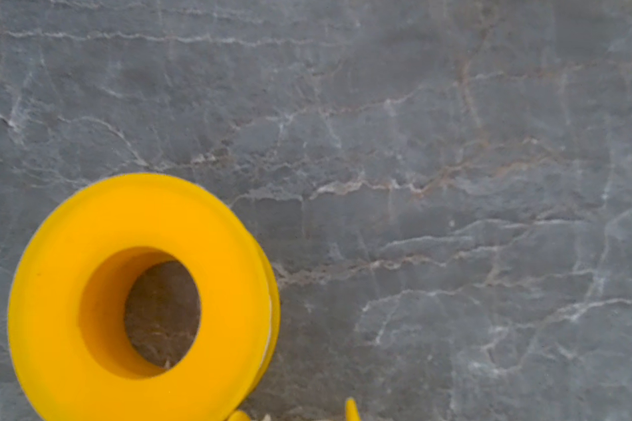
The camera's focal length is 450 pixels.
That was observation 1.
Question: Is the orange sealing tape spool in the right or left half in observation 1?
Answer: left

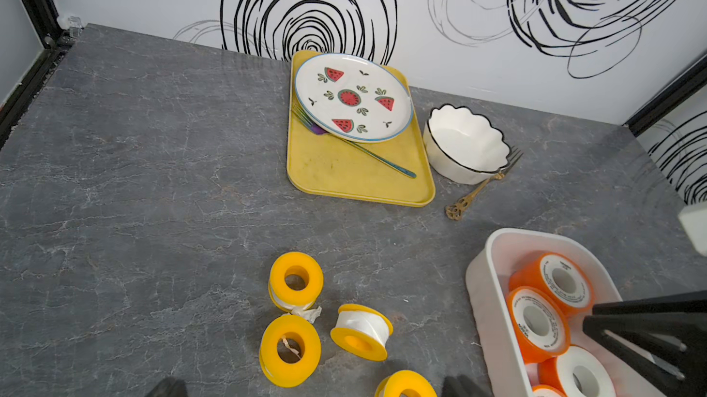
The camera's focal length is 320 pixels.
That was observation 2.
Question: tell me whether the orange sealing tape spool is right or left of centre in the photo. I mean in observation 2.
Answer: right

